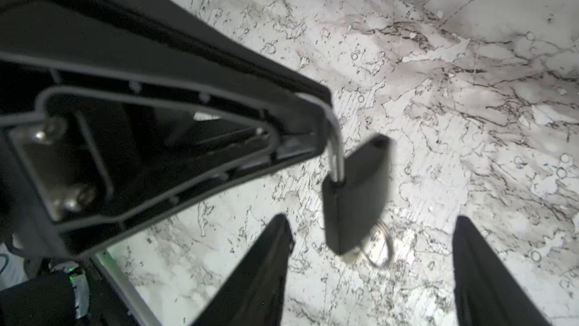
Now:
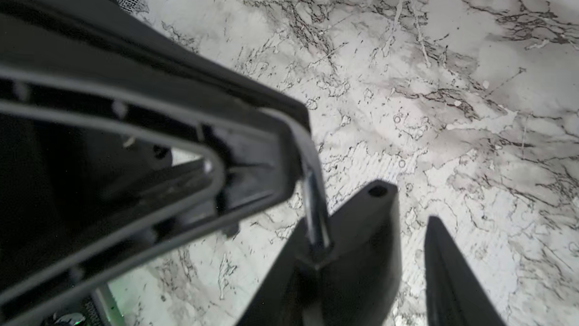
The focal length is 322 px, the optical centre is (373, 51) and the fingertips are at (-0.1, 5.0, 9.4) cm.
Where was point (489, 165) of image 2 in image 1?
[442, 93]
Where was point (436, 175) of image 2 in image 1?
[394, 106]
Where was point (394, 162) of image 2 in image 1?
[353, 97]
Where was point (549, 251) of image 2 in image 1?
[496, 166]
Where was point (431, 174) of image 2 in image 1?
[388, 106]
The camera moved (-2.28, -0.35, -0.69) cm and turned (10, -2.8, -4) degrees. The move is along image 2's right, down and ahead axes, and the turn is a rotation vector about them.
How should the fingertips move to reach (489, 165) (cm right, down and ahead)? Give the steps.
Match in image 1: (442, 93)
Lens distortion: small
Without the rotation = (442, 93) rotated by (-10, 2.8, 4) degrees = (457, 159)
Parallax in x = 457 - 489 = -32 px
Pixels from centre = 457 - 373 = 84 px
Depth = (focal length × move right - pixels from centre × move ahead) / parallax = (322 × (-2.28) - 84 × (-0.69)) / (-32) = (-734.16 - (-57.96)) / (-32) = -676.2 / (-32) = 21.1 cm
Right of the camera ≈ 7.6 cm
Down from the camera ≈ 7.0 cm
Offset = (right, down, depth) - fingertips = (7.6, 7.0, 21.1) - (-0.1, 5.0, 9.4) = (7.7, 2.0, 11.7) cm
Between the fingers? no
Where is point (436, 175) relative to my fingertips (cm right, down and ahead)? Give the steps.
Match in image 1: (394, 106)
Lens distortion: small
Without the rotation = (394, 106) rotated by (-10, 2.8, 4) degrees = (405, 169)
Parallax in x = 405 - 436 = -31 px
Pixels from centre = 405 - 373 = 32 px
Depth = (focal length × move right - pixels from centre × move ahead) / parallax = (322 × (-2.28) - 32 × (-0.69)) / (-31) = (-734.16 - (-22.08)) / (-31) = -712.08 / (-31) = 23.0 cm
Right of the camera ≈ 4.5 cm
Down from the camera ≈ 8.3 cm
Offset = (right, down, depth) - fingertips = (4.5, 8.3, 23.0) - (-0.1, 5.0, 9.4) = (4.6, 3.3, 13.6) cm
Between the fingers? no
